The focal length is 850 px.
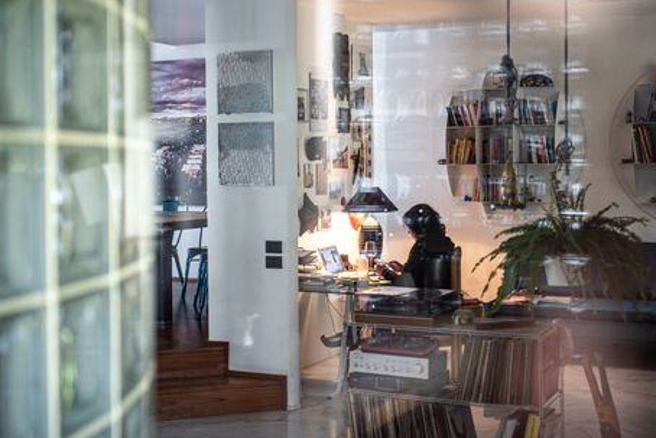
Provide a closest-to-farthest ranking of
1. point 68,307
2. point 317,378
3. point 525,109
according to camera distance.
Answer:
1. point 68,307
2. point 525,109
3. point 317,378

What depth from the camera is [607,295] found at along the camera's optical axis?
266 centimetres

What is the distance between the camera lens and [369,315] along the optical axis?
3.03 metres

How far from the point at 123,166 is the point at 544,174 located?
1721 millimetres

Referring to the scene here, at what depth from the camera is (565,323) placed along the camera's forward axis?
2.72 m

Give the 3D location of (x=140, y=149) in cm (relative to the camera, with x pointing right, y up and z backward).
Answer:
(-29, 11, -132)

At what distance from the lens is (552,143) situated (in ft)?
8.63

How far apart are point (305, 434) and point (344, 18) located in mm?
1716

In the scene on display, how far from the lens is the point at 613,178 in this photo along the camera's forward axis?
8.38 ft

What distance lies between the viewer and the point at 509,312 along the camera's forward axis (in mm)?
2736

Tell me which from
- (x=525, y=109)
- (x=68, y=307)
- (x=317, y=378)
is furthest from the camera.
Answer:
(x=317, y=378)

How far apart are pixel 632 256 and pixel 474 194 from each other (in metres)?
0.53

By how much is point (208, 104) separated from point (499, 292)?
1.48 metres

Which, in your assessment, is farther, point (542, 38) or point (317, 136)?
point (317, 136)

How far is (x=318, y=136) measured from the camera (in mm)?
3653

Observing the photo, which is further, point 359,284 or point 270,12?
point 270,12

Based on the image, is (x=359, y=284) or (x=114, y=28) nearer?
(x=114, y=28)

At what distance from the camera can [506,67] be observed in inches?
106

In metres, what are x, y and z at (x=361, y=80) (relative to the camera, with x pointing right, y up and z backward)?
(0.13, 0.51, -3.11)

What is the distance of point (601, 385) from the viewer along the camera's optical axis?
270 cm

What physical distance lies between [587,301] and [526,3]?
0.99 meters

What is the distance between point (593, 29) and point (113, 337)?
1918 mm

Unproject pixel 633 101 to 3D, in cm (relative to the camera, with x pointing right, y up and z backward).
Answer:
(92, 35, -251)
